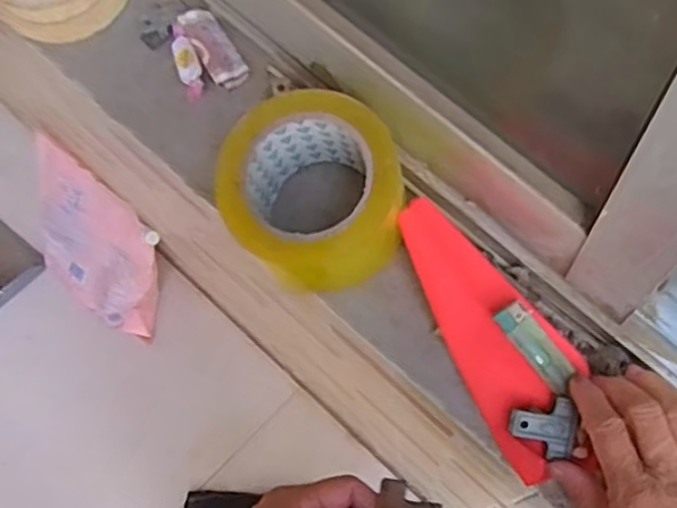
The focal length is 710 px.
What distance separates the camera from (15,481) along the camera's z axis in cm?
177.5

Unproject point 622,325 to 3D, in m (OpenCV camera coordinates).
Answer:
(0.175, 0.044, 0.417)

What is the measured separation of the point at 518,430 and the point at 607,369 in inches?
2.71

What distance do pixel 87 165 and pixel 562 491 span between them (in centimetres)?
103.7

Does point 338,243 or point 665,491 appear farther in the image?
point 338,243

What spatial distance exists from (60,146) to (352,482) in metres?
1.02

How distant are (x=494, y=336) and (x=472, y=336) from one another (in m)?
0.01

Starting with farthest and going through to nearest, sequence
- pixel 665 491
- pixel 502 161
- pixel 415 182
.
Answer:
pixel 415 182 > pixel 502 161 > pixel 665 491

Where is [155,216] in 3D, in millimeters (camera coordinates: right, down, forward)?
(-280, -51, 1161)

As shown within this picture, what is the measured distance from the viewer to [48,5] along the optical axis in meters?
0.57

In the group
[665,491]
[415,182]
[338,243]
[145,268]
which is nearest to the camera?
[665,491]

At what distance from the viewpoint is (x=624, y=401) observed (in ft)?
1.26

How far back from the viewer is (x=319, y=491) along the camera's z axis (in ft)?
1.31

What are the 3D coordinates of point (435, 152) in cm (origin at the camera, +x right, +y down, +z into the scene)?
(6.3, -6.1, 45.5)

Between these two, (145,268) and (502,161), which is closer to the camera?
(502,161)

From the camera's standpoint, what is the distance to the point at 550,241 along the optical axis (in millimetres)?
408

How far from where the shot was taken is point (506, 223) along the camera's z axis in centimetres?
43.7

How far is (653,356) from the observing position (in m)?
0.41

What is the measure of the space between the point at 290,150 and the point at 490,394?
20.7 centimetres

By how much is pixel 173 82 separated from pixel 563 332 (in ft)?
1.09

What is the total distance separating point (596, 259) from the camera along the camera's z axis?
0.38 meters

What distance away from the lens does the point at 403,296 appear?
18.53 inches

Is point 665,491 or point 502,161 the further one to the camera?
point 502,161
